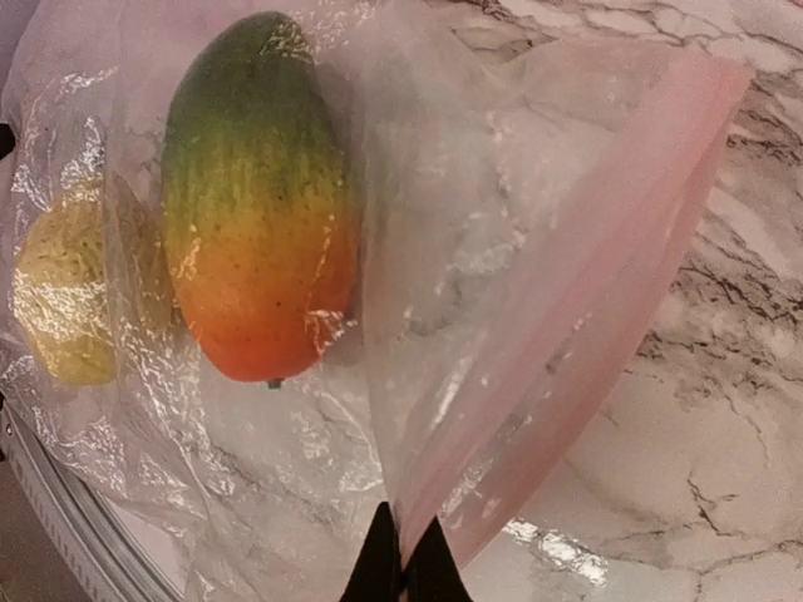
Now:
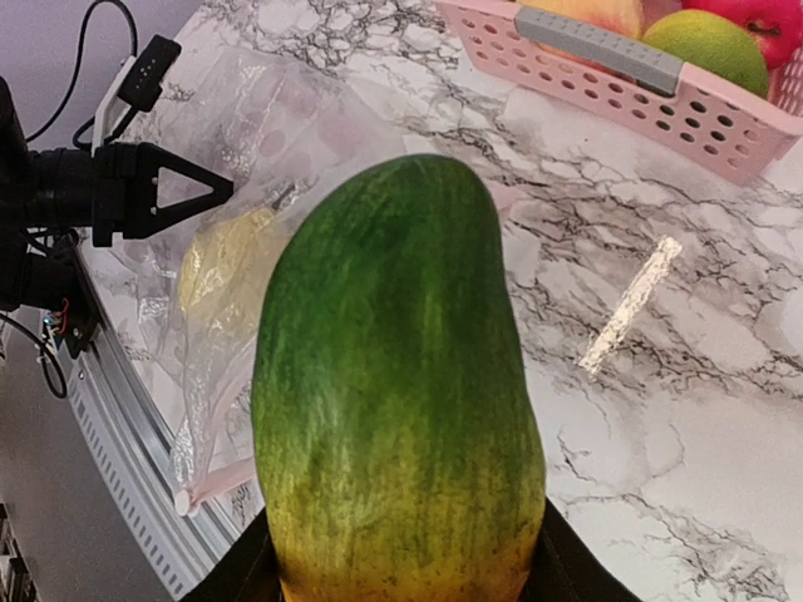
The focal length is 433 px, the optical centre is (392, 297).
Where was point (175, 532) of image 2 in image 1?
out of view
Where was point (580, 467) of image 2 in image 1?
[722, 519]
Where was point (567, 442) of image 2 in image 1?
[702, 485]
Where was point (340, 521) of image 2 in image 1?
moved
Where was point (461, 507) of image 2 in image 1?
moved
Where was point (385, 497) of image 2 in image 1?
moved
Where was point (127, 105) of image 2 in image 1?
out of view
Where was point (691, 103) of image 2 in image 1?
out of view
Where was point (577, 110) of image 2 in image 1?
out of view
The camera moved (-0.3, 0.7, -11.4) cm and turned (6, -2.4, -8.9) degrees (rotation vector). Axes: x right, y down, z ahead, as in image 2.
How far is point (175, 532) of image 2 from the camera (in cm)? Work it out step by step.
Match in image 1: out of view, so can't triangulate
Depth ≈ 29.4 cm
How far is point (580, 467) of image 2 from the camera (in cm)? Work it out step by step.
Match in image 1: (722, 519)
Lens distortion: too large to triangulate
Depth ≈ 19.7 cm
